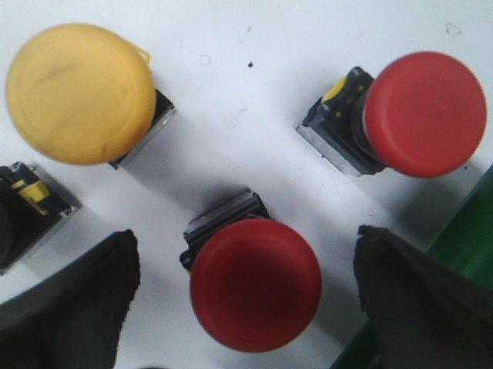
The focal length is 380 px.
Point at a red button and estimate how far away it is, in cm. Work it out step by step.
Pixel: (425, 109)
Opposite edges: (425, 51), (425, 177)
Span in the image = 177 - 51 = 126 px
Real span ~ 3.8 cm
Depth = focal length * real span / span in the image = 380 * 3.8 / 126 = 11.5 cm
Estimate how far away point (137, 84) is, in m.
0.10
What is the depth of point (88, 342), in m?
0.08
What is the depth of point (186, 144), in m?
0.18
